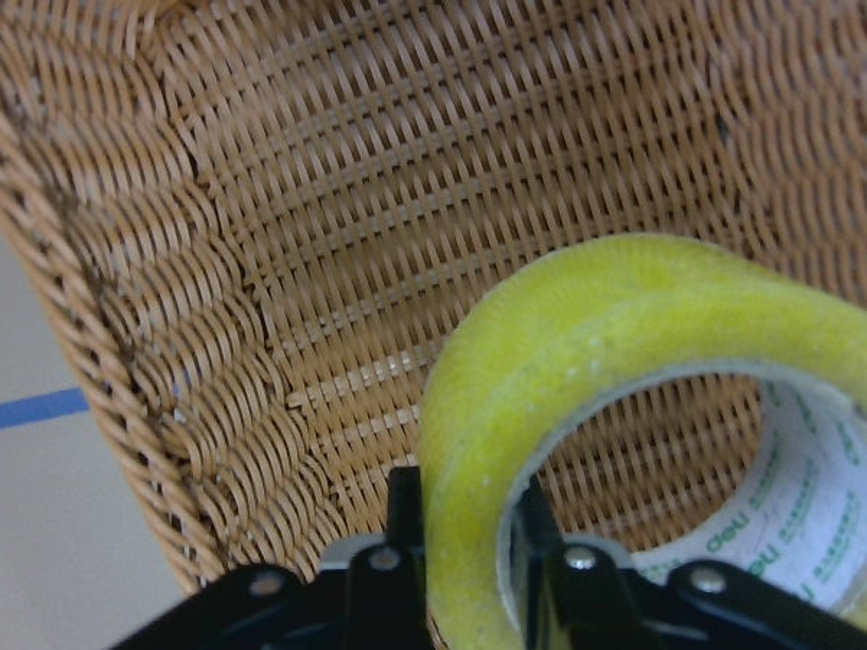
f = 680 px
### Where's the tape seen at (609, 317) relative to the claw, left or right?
Right, as far as I can tell.

